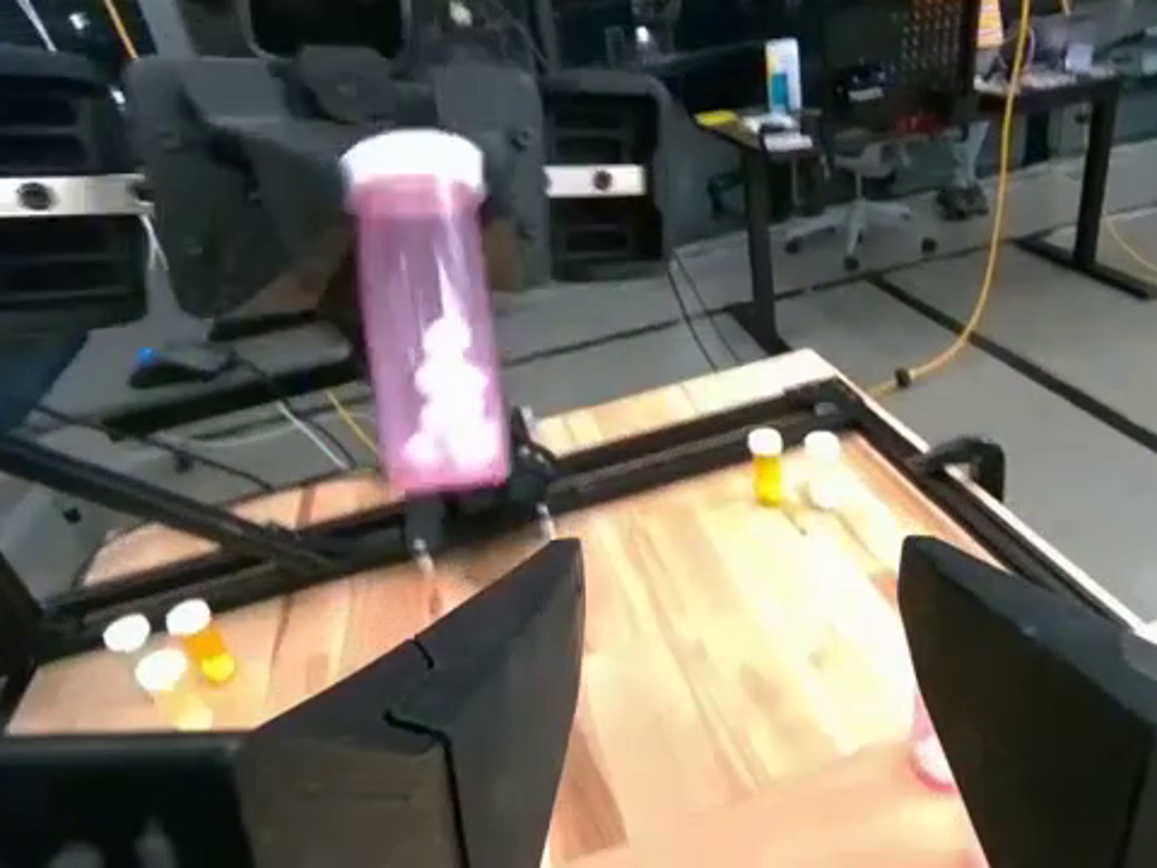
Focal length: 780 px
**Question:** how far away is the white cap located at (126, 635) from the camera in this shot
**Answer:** Roughly 540 millimeters.

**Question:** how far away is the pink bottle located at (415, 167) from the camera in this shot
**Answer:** Roughly 144 millimeters.

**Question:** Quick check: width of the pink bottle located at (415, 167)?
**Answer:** Roughly 23 millimeters.

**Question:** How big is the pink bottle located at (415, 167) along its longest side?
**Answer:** Roughly 69 millimeters.

